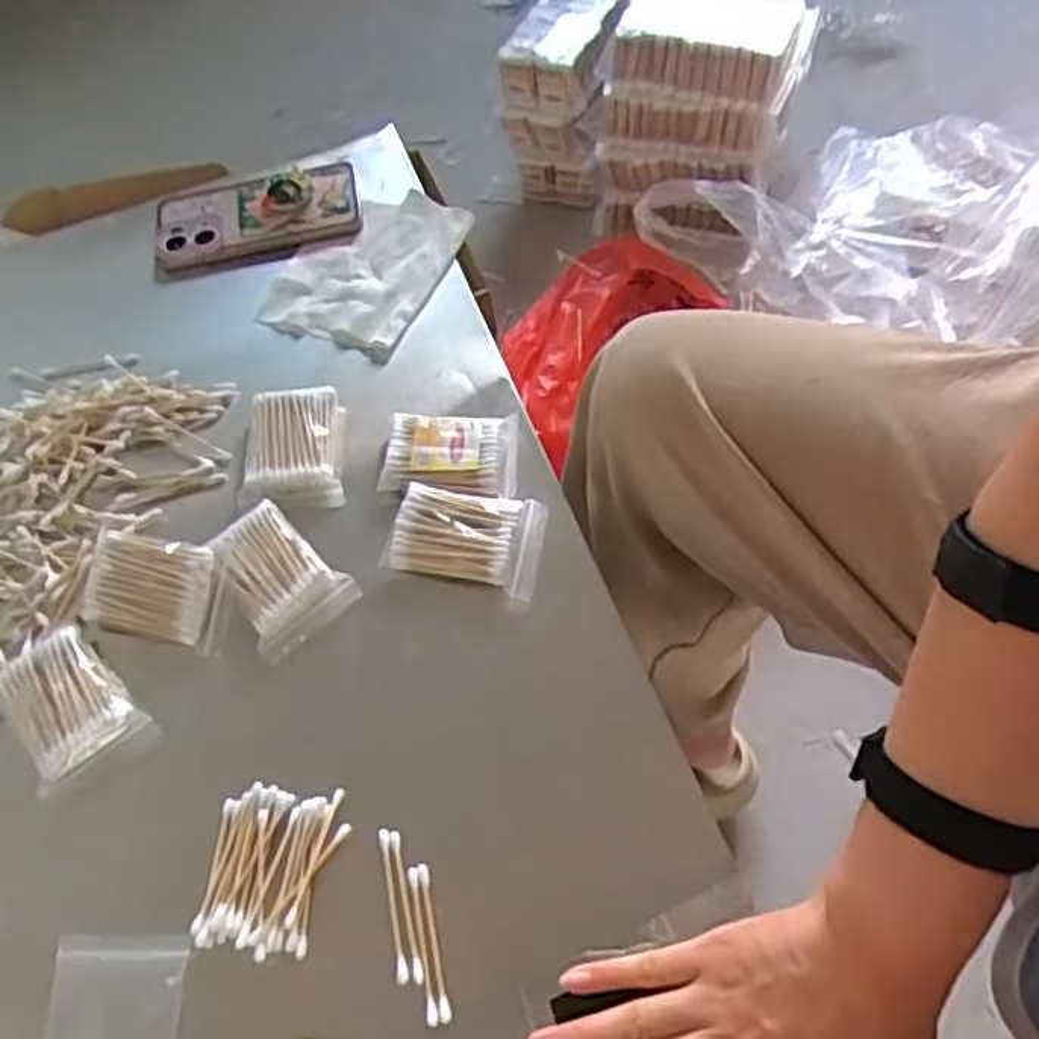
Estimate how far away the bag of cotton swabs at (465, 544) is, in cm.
55.0
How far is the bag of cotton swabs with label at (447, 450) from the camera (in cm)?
58.1
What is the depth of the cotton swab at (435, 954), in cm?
44.4
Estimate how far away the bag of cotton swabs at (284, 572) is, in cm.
54.5
